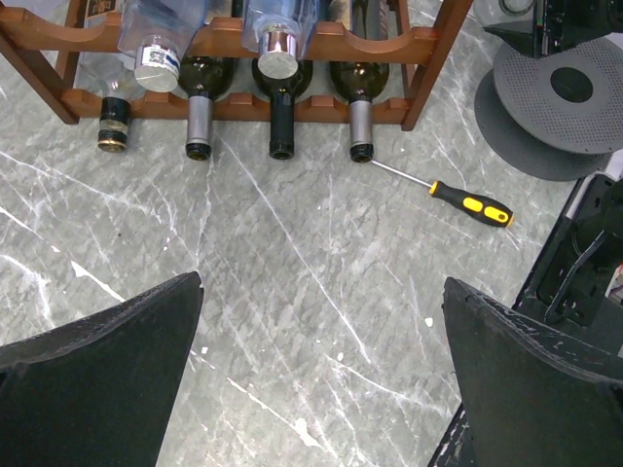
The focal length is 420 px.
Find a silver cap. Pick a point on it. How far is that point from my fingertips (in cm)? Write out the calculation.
Where the fingertips would meet: at (321, 285), depth ~ 14.9 cm
Silver cap: at (277, 65), depth ~ 36.1 cm
Forward = object depth - fingertip depth = 36.1 - 14.9 = 21.2 cm
Right of the fingertips ~ -4.6 cm
Down from the fingertips ~ -16.4 cm
Total distance = sqrt(forward**2 + right**2 + down**2) = sqrt(21.2**2 + (-4.6)**2 + (-16.4)**2) = 27.2 cm
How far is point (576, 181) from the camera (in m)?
0.55
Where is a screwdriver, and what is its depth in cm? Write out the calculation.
Pixel: (487, 211)
Opposite edges: (382, 169), (512, 220)
Size in the image = sqrt((512 - 382)**2 + (220 - 169)**2) = 140 px
Physical size ~ 16.6 cm
Distance = focal length * physical size / size in the image = 420 * 16.6 / 140 = 49.8 cm
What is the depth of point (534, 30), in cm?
39.5
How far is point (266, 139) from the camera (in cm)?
52.5
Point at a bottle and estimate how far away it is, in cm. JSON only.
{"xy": [358, 77], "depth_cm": 49.5}
